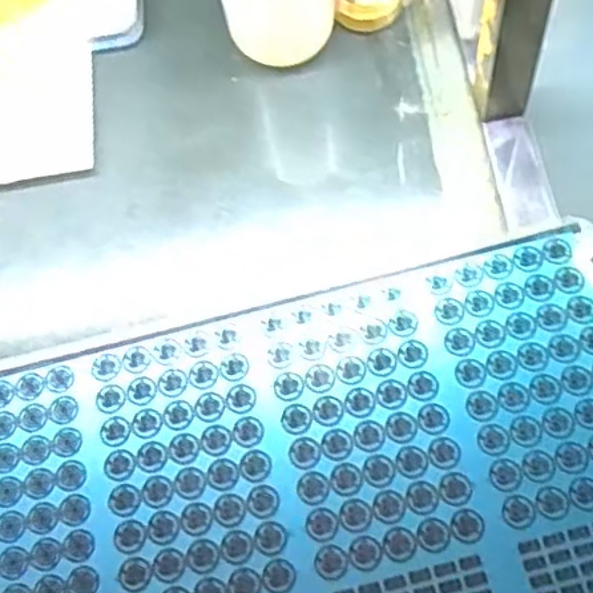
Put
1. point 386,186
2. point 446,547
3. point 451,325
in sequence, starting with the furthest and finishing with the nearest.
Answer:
point 386,186
point 451,325
point 446,547

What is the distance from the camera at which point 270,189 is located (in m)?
0.515

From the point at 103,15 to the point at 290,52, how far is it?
0.142 metres

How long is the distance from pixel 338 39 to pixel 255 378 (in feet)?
0.862

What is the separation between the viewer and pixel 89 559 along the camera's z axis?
16.36 inches

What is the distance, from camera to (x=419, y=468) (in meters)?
0.416

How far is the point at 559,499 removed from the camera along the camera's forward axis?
1.317 ft

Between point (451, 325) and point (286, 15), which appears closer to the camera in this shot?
point (451, 325)

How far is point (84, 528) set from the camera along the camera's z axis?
42.3 cm

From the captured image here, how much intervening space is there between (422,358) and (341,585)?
0.133 meters

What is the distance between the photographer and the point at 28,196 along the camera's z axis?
0.522 meters

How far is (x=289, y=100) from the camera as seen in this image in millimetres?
546

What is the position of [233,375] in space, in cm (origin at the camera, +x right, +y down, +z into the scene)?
(-3.6, 4.6, 45.2)

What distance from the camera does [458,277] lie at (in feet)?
1.522

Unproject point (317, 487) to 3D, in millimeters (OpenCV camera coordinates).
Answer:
(11, 103, 417)

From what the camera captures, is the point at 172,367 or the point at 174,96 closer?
the point at 172,367

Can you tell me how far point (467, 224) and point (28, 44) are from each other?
1.120 feet

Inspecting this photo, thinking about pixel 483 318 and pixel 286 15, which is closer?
pixel 483 318

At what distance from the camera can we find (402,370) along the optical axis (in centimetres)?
44.1

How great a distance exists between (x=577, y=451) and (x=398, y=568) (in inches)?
4.55

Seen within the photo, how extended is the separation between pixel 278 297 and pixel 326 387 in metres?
0.067

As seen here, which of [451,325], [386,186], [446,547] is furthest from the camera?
[386,186]

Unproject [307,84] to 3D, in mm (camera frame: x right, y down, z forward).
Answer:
(8, -148, 548)
